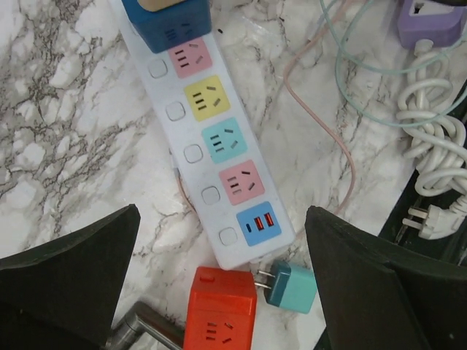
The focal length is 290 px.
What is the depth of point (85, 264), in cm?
9.5
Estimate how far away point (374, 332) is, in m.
0.079
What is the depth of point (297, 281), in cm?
27.7
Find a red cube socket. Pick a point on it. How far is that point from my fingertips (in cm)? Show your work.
Where the fingertips would meet: pixel (223, 214), depth ~ 14.9 cm
Red cube socket: pixel (222, 295), depth ~ 24.3 cm
Ahead = object depth - fingertip depth = 24.3 - 14.9 = 9.4 cm
Right of the fingertips ~ -0.4 cm
Down from the fingertips ~ 8.1 cm
Distance = sqrt(ahead**2 + right**2 + down**2) = sqrt(9.4**2 + (-0.4)**2 + 8.1**2) = 12.4 cm
